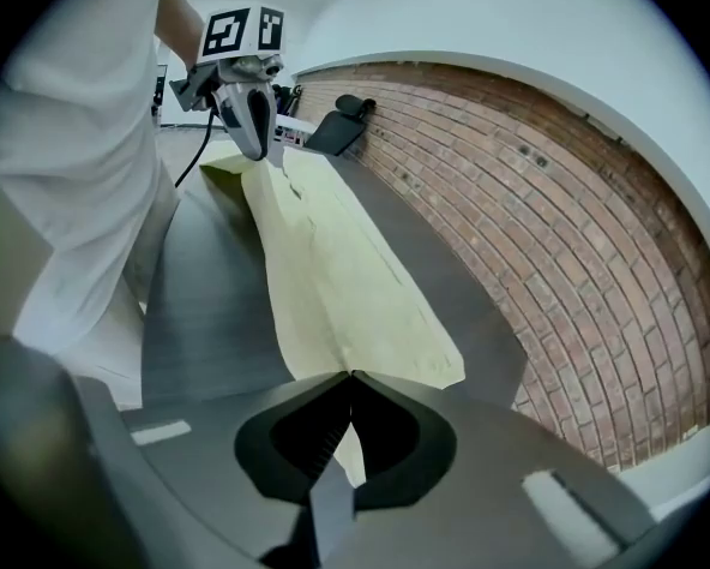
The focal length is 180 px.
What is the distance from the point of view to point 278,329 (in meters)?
0.20

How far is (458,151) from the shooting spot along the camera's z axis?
56.2 cm

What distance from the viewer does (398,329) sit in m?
0.27

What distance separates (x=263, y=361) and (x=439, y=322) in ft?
0.98

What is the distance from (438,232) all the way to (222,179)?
0.75 metres

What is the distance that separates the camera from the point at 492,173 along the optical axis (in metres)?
0.48

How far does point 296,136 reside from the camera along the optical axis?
1.25 m

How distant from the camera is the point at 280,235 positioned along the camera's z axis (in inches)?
11.34

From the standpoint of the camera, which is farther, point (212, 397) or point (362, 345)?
point (362, 345)

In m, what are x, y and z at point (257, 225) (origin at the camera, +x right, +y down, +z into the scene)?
(-0.173, -0.105, 0.289)

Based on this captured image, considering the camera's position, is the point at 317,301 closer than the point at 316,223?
Yes

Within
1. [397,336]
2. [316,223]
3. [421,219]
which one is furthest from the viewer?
[421,219]

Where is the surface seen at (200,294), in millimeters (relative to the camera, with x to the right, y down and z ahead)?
(-186, 13, 180)

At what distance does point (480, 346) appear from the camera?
0.36 m

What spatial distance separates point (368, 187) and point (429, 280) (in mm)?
486

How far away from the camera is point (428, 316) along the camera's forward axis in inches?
12.65

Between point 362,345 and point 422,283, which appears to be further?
point 422,283

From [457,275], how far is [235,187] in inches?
25.55

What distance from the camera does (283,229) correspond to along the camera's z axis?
0.30 meters

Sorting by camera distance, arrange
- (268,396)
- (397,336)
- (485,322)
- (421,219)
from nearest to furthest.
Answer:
(268,396)
(397,336)
(485,322)
(421,219)

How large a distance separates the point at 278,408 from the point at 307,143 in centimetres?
157.0

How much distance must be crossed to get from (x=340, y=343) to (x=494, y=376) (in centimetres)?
36.2

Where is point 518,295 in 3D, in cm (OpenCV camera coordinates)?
(53.0, 3.9, 47.1)
